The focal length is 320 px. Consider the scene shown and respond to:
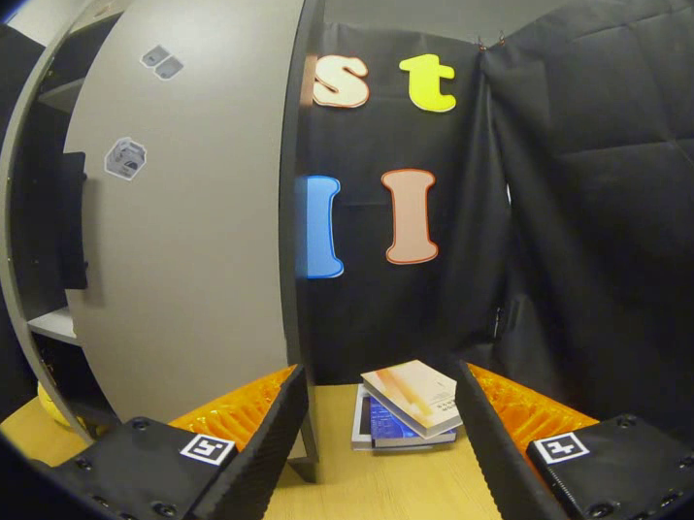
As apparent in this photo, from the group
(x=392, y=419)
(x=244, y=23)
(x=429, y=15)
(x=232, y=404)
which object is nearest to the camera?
(x=232, y=404)

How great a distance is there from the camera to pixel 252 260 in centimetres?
30.9

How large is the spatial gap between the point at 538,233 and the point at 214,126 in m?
0.836

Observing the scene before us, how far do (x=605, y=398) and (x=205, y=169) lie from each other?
906 millimetres

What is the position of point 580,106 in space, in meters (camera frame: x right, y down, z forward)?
(0.568, -0.426, 0.505)

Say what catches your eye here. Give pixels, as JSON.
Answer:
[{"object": "wooden desk", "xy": [380, 513]}, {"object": "black cloth wall", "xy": [662, 203]}]

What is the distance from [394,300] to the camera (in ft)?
2.977

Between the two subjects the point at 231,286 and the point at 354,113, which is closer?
the point at 231,286

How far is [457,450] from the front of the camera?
0.477m

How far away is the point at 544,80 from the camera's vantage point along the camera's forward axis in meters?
0.603

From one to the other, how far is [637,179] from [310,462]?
82.3cm

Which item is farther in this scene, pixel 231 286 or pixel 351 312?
pixel 351 312

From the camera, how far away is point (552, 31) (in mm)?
505

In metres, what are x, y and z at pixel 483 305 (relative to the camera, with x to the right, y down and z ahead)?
(0.435, 0.172, 0.916)

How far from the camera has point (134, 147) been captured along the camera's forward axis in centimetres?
22.6

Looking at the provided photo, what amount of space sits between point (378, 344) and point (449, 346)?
0.801 feet

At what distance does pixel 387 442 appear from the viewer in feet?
1.572

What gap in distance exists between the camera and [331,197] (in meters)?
0.834
